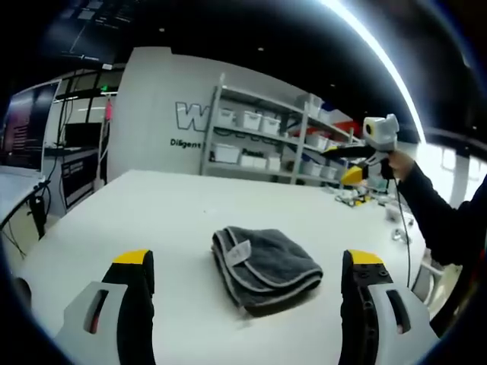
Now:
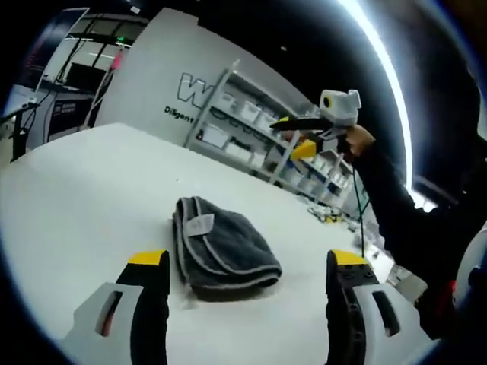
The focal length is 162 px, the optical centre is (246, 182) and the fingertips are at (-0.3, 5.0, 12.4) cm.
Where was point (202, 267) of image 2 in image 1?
[250, 289]
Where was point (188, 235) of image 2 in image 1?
[231, 265]
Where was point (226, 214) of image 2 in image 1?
[259, 234]
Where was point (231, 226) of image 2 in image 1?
[267, 244]
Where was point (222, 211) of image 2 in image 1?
[255, 232]
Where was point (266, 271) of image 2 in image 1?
[308, 276]
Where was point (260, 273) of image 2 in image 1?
[303, 280]
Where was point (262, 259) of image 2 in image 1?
[302, 266]
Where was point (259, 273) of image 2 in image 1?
[302, 280]
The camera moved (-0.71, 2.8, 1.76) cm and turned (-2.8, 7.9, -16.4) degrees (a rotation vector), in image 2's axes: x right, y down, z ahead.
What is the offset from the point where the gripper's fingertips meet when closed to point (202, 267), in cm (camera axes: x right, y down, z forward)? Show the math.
Match in image 1: (250, 289)
Lens distortion: too large to triangulate
Estimated depth ≈ 18.4 cm
Right of the camera ≈ -5.7 cm
Down from the camera ≈ 11.1 cm
Offset = (right, down, depth) - fingertips = (-5.7, 11.1, 18.4) - (-0.3, 5.0, 12.4) = (-5.4, 6.1, 6.0) cm
Would the fingertips close on that exact spot? no
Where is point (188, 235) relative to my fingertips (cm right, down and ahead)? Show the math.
Match in image 1: (231, 265)
Lens distortion: too large to triangulate
Estimated depth ≈ 22.1 cm
Right of the camera ≈ -8.6 cm
Down from the camera ≈ 7.9 cm
Offset = (right, down, depth) - fingertips = (-8.6, 7.9, 22.1) - (-0.3, 5.0, 12.4) = (-8.3, 2.9, 9.7) cm
Would the fingertips close on that exact spot? no
